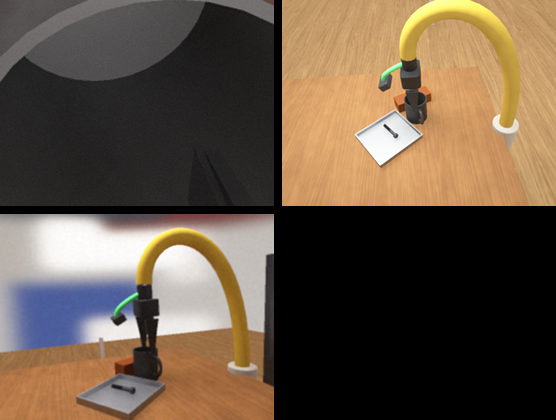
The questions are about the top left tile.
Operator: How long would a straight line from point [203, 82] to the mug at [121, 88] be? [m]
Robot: ~0.034 meters
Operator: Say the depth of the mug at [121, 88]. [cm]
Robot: Around 21.5 centimeters.
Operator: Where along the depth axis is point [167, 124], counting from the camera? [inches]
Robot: I'd estimate 7.6 inches.
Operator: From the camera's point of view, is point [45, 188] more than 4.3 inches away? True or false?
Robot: true
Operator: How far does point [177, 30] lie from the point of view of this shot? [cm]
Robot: 21.4 centimeters.
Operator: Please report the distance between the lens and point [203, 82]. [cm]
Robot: Roughly 19.4 centimeters.
